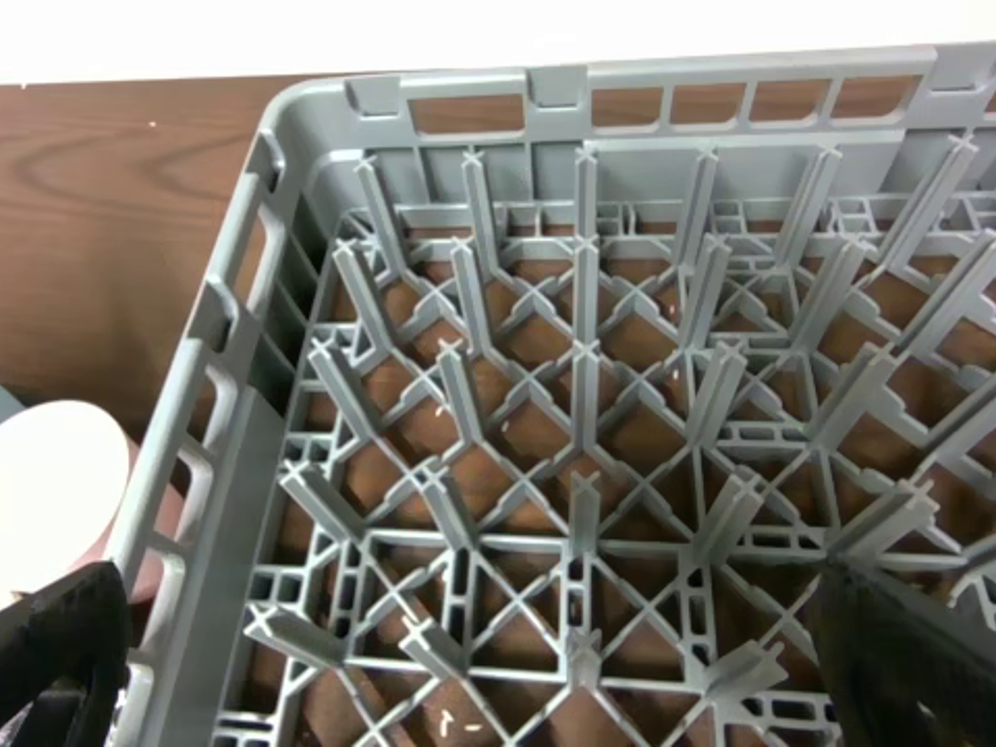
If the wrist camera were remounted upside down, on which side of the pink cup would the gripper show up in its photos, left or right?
left
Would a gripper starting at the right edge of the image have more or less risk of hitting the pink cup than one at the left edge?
less
